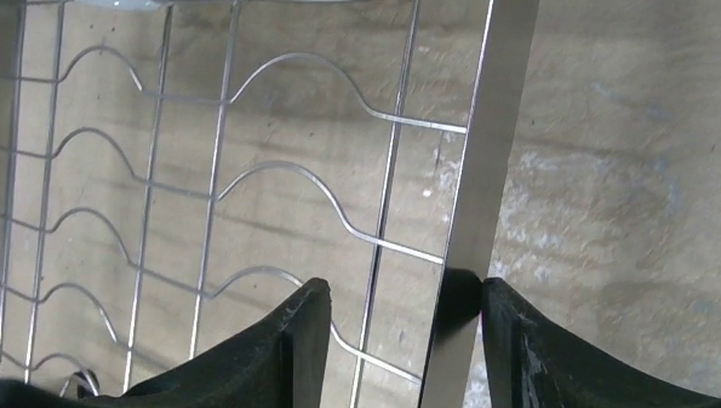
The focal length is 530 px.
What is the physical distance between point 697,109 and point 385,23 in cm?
12.5

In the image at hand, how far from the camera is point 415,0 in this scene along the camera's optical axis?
0.712 feet

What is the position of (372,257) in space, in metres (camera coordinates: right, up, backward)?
(0.006, -0.023, -0.226)

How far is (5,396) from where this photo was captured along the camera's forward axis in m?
0.04

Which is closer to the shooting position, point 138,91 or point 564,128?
point 564,128

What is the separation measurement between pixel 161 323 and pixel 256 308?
0.08 m

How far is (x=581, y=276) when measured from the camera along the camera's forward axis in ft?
0.58

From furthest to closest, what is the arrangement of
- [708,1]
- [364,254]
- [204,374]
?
[364,254] > [708,1] > [204,374]

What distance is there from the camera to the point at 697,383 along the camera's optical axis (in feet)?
0.51

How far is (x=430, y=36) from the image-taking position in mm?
213

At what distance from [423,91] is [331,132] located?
0.160ft

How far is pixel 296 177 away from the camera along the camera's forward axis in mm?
253

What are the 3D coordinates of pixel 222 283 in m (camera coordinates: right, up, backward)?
(-0.071, -0.042, -0.281)

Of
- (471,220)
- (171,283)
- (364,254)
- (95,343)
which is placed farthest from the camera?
(95,343)

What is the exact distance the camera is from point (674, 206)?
0.16 m

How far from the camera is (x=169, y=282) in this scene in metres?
0.30

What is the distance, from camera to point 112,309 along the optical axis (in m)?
0.34

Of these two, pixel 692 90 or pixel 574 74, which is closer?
pixel 692 90

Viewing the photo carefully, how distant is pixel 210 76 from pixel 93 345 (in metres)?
0.19

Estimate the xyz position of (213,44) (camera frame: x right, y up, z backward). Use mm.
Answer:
(-75, 82, -285)

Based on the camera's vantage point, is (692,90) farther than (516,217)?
No

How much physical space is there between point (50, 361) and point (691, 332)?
394 millimetres

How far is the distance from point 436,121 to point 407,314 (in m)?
0.08
